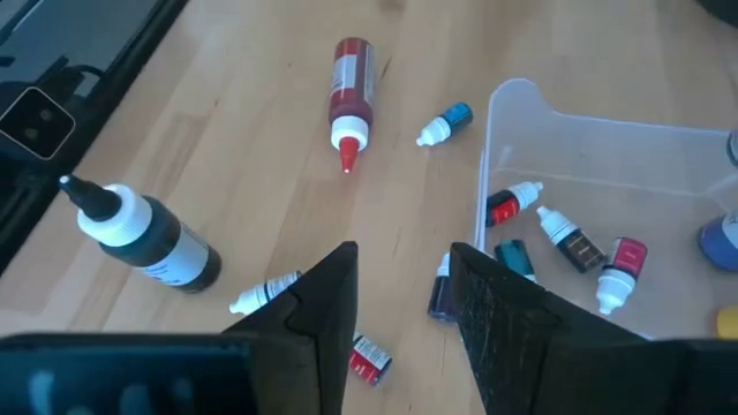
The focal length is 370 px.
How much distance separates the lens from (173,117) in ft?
1.062

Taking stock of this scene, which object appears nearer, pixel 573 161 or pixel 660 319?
pixel 660 319

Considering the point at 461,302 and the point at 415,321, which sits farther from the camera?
the point at 415,321

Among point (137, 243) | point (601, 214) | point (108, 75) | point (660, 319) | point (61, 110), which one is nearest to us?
point (137, 243)

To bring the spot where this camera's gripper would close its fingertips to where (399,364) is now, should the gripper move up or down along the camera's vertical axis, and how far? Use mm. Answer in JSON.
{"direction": "down", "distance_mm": 75}

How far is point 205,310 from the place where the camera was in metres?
0.243

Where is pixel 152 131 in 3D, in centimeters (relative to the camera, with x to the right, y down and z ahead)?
(-18.4, -6.4, 31.7)

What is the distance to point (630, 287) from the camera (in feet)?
0.718

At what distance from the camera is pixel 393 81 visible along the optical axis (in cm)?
33.0

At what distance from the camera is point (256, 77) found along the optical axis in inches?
13.44

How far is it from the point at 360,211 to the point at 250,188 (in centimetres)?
8.7

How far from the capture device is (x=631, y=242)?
8.95 inches

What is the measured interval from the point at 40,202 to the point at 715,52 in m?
0.574

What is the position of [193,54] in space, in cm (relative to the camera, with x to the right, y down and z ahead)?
(-17.0, -14.9, 36.1)

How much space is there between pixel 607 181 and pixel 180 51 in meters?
0.395

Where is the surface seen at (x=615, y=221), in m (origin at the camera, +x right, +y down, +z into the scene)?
(0.171, 0.010, 0.258)

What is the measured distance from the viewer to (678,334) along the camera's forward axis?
0.222 metres

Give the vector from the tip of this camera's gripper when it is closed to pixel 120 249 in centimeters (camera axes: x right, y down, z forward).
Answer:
(-13.0, 0.2, 7.0)

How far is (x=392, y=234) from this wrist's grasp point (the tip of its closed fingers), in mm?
153

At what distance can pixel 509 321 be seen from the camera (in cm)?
7.4

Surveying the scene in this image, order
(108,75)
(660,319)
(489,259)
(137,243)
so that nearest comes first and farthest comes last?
(489,259) < (137,243) < (660,319) < (108,75)

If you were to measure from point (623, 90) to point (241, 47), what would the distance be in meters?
0.346

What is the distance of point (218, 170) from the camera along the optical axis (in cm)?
29.5

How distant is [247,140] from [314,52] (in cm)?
11.3

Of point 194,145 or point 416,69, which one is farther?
point 416,69

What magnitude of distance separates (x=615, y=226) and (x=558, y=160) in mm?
59

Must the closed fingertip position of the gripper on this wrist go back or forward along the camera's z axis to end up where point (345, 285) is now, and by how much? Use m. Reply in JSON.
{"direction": "back", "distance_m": 0.024}
